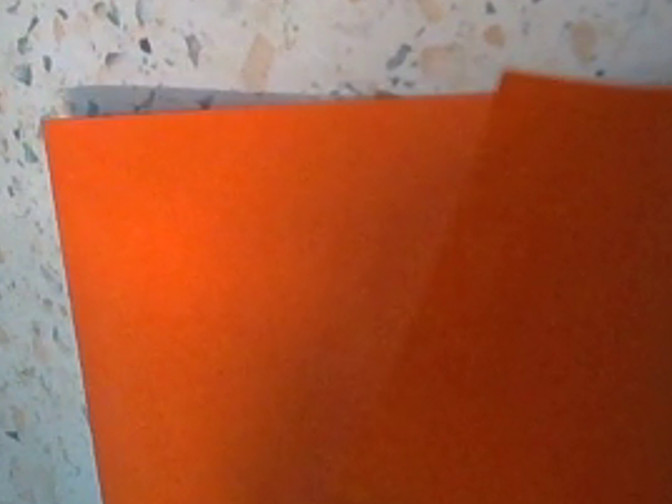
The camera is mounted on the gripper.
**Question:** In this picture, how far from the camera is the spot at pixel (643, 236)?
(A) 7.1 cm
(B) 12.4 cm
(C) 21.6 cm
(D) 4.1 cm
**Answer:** A

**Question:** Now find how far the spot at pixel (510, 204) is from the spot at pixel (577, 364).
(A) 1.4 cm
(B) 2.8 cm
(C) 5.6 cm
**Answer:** A

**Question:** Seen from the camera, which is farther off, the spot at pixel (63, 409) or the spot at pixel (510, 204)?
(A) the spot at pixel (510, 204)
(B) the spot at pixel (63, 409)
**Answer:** B

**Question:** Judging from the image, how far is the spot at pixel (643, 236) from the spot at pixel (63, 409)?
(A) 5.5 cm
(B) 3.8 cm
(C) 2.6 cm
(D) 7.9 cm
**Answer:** D

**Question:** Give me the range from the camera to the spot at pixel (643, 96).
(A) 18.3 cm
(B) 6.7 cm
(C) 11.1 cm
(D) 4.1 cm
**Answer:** B

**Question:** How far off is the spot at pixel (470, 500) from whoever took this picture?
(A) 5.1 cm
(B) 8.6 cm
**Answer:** B

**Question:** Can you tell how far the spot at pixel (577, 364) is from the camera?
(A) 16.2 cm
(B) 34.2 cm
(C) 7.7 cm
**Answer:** C

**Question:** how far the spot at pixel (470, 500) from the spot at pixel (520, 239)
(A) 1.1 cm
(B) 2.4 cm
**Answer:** B

